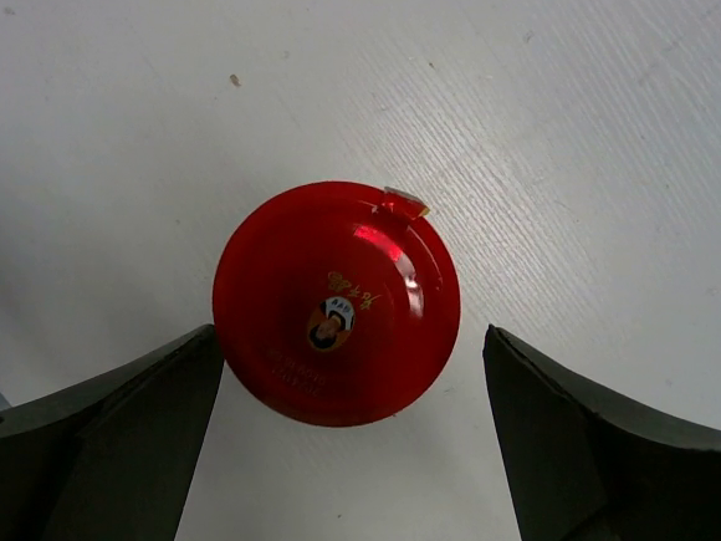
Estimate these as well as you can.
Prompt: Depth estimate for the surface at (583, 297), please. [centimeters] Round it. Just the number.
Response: 26

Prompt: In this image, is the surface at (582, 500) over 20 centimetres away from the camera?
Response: no

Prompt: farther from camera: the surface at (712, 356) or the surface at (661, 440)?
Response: surface at (712, 356)

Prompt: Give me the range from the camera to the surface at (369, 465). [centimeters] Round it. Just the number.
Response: 27

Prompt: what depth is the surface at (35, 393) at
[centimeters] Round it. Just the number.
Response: 27

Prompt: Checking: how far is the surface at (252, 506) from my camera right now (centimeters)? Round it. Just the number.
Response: 27

